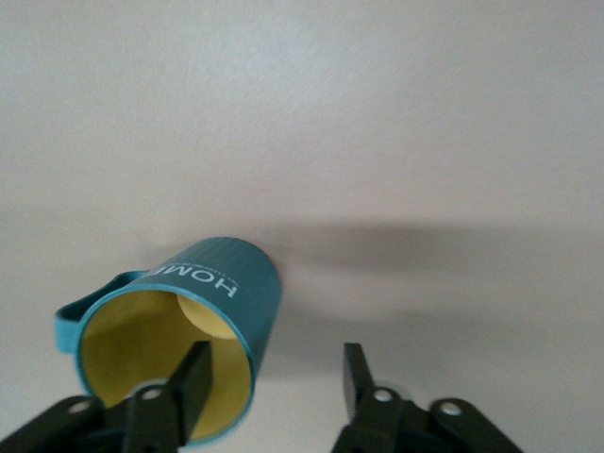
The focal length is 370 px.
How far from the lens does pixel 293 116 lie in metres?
0.222

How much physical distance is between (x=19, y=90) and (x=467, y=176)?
11.39 inches

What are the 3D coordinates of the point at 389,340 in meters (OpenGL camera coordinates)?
(0.058, -0.076, -0.247)

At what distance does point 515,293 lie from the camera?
0.765ft

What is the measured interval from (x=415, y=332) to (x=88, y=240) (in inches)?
9.19

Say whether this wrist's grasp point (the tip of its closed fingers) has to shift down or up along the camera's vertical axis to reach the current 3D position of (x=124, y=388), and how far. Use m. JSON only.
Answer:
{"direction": "down", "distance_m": 0.020}

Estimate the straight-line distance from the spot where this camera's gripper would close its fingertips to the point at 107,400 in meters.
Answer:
0.082

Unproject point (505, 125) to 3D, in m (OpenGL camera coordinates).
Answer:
(0.118, 0.060, -0.212)

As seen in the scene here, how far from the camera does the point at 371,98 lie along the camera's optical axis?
216 mm

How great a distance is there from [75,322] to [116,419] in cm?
9.7

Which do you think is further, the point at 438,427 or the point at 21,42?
the point at 21,42

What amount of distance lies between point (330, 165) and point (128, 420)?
0.169m

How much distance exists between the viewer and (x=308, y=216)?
23.4 centimetres

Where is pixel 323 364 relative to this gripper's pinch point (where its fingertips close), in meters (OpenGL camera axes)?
(0.024, -0.036, -0.092)

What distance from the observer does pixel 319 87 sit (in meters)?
0.217

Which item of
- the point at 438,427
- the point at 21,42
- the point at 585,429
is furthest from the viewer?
the point at 585,429

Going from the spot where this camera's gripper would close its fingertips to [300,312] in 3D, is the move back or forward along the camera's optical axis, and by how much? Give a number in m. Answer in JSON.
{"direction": "forward", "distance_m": 0.085}

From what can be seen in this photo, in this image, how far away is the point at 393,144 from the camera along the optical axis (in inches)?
8.67

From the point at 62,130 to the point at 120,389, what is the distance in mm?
169

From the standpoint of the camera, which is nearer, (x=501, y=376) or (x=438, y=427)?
(x=438, y=427)

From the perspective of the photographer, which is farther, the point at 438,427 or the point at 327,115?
the point at 327,115

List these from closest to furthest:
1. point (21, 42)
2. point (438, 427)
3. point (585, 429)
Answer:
point (438, 427), point (21, 42), point (585, 429)

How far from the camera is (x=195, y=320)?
0.246 m

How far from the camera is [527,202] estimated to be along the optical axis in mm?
221

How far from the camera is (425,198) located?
0.225 meters

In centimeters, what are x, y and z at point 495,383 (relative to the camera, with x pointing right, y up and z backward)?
(13.1, -10.7, -24.8)

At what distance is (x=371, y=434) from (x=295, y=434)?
20.9 cm
